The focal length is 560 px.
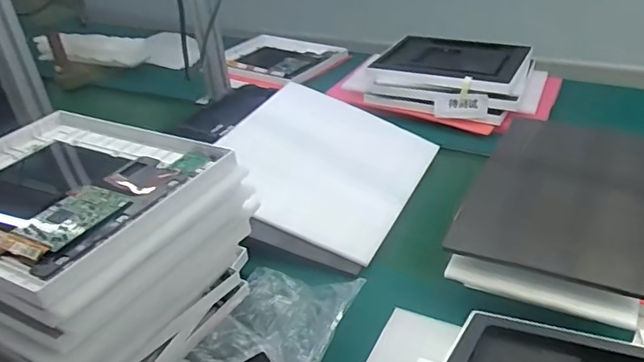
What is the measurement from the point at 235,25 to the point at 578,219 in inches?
57.02

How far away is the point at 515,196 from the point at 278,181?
341mm

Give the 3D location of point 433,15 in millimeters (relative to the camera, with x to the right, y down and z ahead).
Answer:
(533, -780, 2665)

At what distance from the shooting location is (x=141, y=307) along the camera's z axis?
0.57m

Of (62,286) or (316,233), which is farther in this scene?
(316,233)

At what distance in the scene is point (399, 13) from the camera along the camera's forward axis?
2.53 meters

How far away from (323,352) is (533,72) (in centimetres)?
84.9

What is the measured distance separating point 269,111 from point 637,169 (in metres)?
0.63

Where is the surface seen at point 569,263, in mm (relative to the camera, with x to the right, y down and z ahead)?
(290, 96, 624)

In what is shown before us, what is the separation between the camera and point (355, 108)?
48.85 inches

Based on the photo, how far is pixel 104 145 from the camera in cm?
74.5

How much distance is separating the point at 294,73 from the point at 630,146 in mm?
861

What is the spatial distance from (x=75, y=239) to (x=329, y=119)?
0.70m

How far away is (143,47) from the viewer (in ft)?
5.24

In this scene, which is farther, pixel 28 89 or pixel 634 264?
pixel 28 89

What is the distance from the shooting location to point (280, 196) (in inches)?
31.25

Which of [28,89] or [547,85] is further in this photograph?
[547,85]

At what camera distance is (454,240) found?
68.6cm

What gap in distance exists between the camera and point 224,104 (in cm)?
123.8

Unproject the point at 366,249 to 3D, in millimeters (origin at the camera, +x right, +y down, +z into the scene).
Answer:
(68, 102, 815)

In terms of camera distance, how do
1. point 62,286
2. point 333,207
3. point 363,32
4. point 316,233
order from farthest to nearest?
point 363,32 → point 333,207 → point 316,233 → point 62,286

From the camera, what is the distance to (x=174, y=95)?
165.5 cm

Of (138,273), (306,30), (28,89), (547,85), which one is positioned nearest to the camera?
(138,273)
